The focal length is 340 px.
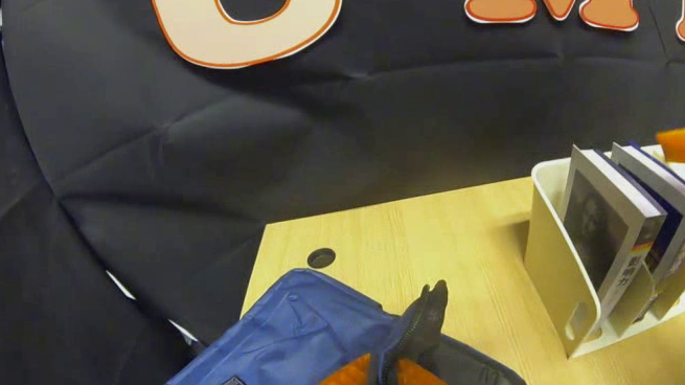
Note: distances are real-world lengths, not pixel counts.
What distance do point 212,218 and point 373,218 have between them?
35.8cm

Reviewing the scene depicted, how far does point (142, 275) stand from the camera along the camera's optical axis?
0.683 meters

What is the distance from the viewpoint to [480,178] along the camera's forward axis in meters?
0.655

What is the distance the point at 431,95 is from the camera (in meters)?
0.524

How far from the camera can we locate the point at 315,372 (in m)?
0.315

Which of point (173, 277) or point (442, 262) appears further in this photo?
point (173, 277)

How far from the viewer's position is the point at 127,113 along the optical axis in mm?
496

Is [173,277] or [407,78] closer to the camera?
[407,78]

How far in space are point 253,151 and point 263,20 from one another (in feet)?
0.904

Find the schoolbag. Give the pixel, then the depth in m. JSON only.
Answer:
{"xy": [290, 345], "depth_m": 0.353}

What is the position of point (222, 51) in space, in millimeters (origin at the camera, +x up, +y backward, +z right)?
(252, -460, -191)

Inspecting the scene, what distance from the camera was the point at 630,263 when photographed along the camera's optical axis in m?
0.243

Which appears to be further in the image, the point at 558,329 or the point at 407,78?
the point at 407,78

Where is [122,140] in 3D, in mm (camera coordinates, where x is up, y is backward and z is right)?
(118, -520, -409)

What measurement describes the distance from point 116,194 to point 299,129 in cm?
40.9

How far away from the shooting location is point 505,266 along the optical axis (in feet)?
1.650

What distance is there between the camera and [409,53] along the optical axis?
18.45 inches

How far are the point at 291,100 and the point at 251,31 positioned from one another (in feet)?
0.497
